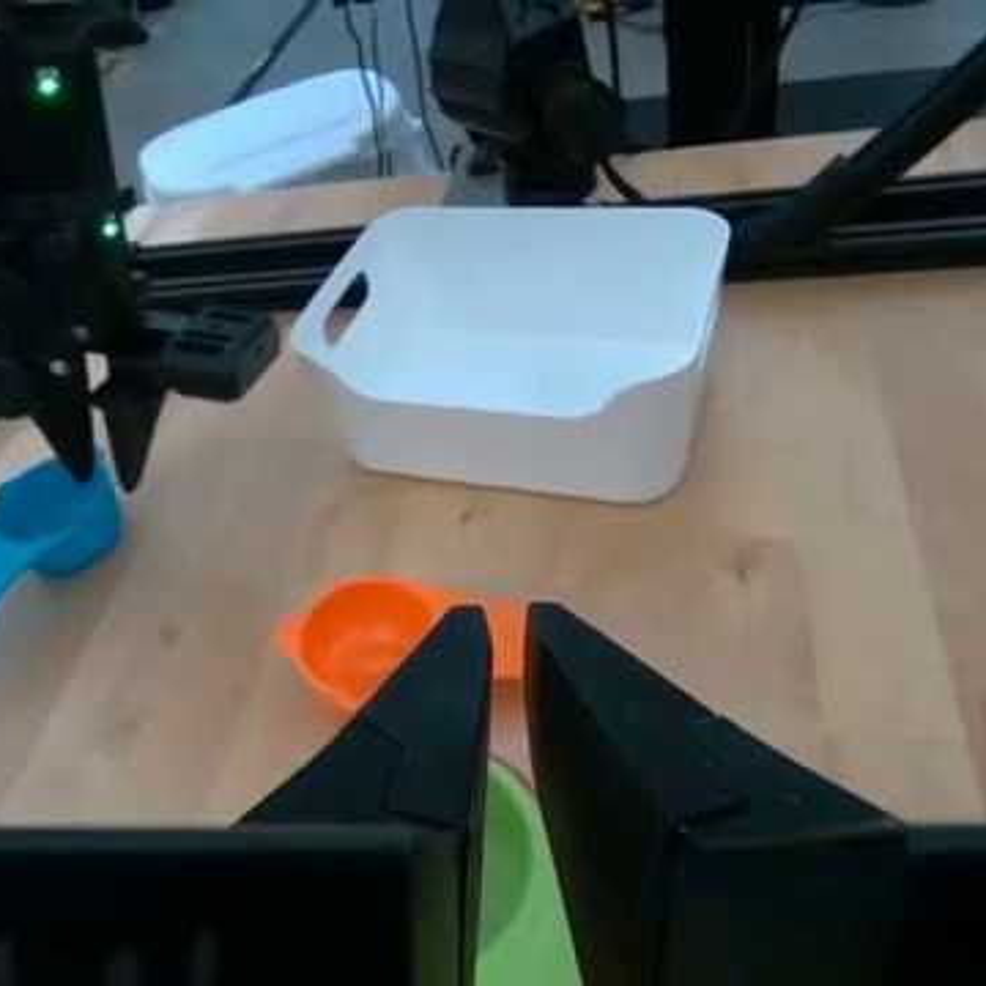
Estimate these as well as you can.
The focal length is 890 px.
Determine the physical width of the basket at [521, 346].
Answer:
Roughly 19.8 cm
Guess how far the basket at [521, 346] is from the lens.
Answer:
Roughly 51.6 cm
